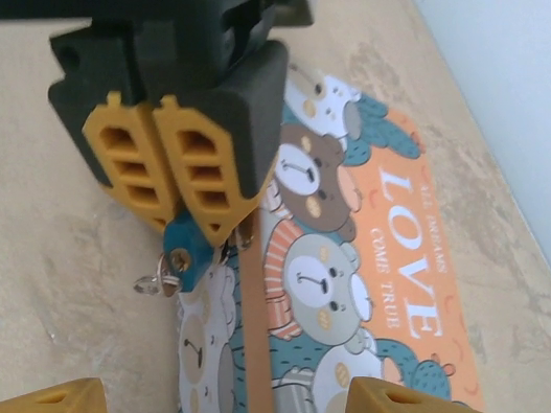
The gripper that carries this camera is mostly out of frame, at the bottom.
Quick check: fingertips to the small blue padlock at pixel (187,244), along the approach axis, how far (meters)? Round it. 0.05 m.
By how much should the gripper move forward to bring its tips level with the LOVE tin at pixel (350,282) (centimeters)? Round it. 8 cm.
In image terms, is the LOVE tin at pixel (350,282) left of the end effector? No.
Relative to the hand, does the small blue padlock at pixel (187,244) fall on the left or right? Left.
